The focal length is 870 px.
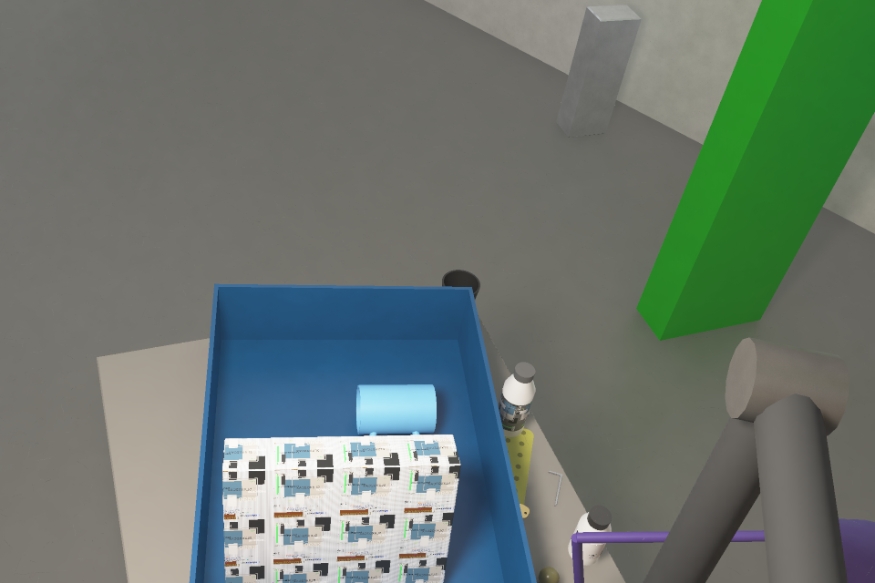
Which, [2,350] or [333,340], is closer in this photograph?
[333,340]

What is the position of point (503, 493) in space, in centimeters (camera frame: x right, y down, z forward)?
(8.8, 27.0, 116.8)

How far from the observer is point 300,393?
1.344 metres

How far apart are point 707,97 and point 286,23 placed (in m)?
1.782

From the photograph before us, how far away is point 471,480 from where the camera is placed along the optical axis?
1.271 meters

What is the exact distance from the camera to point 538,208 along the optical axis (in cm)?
304.4

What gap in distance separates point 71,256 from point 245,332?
1408mm

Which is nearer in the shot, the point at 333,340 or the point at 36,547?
the point at 333,340

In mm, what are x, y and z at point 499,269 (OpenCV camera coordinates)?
(196, -71, 2782)

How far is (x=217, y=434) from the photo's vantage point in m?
1.270

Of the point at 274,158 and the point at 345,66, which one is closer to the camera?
the point at 274,158

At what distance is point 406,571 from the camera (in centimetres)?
110.9

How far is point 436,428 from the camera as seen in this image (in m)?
1.331

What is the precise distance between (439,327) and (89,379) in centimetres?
122.1

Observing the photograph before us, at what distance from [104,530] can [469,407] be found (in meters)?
1.051

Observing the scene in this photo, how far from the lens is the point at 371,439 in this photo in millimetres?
1057

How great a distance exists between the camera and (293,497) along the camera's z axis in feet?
3.340

